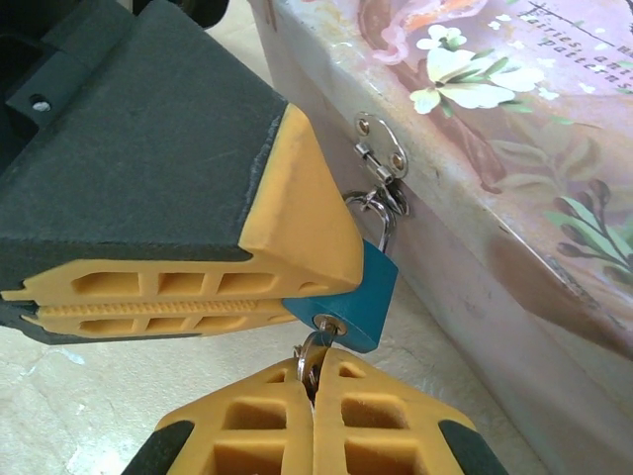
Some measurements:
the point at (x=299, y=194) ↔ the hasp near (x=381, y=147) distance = 0.041 m
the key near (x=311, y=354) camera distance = 0.085 m
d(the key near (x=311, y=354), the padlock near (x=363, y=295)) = 0.018 m
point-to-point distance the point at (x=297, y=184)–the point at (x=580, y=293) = 0.053 m
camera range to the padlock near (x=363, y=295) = 0.090 m
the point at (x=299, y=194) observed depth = 0.071 m
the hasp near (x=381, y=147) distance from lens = 0.103 m
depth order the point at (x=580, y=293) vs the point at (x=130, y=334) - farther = The point at (x=130, y=334)
